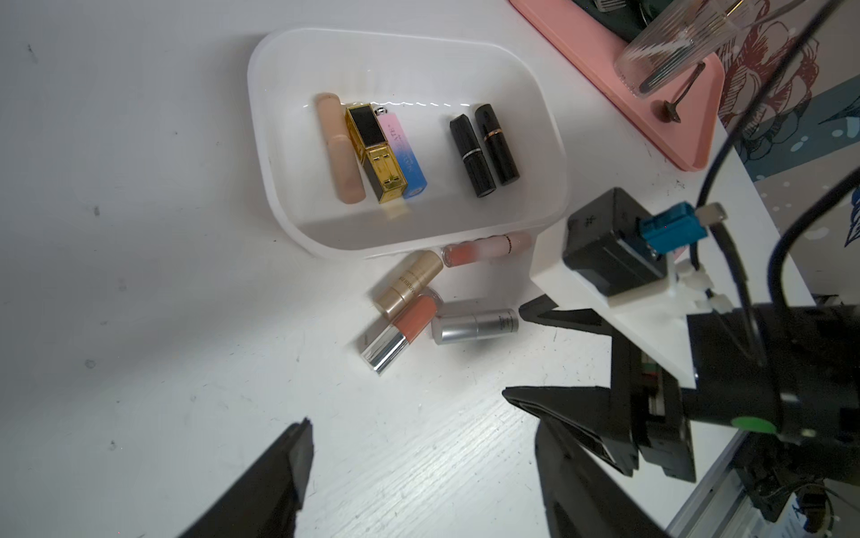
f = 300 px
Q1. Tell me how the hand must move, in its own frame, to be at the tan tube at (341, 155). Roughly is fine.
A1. left by 3in, up by 2in and forward by 8in

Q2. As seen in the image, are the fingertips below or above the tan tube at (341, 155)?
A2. below

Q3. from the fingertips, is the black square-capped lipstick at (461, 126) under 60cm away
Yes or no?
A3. yes

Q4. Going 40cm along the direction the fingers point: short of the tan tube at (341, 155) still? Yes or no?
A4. no

